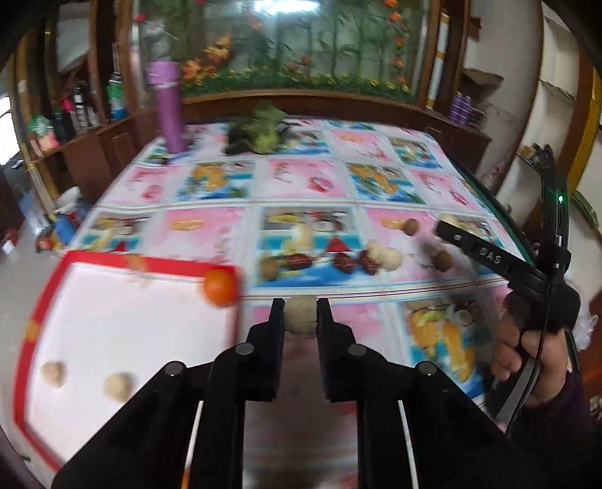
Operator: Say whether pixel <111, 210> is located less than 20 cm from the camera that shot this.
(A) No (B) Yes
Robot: A
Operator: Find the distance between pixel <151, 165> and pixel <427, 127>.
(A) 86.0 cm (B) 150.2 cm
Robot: B
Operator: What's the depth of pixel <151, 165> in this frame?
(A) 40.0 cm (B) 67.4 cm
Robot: A
